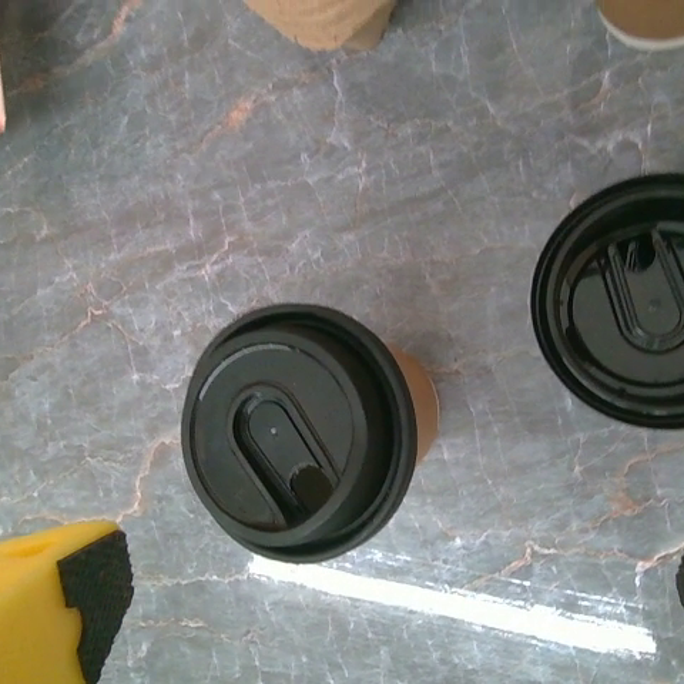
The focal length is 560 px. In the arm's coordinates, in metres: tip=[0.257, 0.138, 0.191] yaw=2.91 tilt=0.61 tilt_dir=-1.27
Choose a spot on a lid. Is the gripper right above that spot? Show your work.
Lid: pixel (673, 291)
Spot straight below the gripper: (528, 434)
Offset right in the image ≈ 0.059 m
Offset up in the image ≈ 0.059 m
Image right, in the arm's axes = (cos(yaw), sin(yaw)) = (cos(2.91), sin(2.91)) = (-0.973, 0.230)
Image up, in the arm's axes = (-sin(yaw), cos(yaw)) = (-0.230, -0.973)
Move = offset right · image right + offset up · image up = 0.059 · (-0.973, 0.230) + 0.059 · (-0.230, -0.973) = (-0.071, -0.044) m
Target = tip + move = (0.257, 0.138) + (-0.071, -0.044) = (0.186, 0.094) m
Distance to move = √((-0.071)² + (-0.044)²) = 0.084 m
Lined up (within 0.02 m)? 0.084 ≥ 0.02, so no
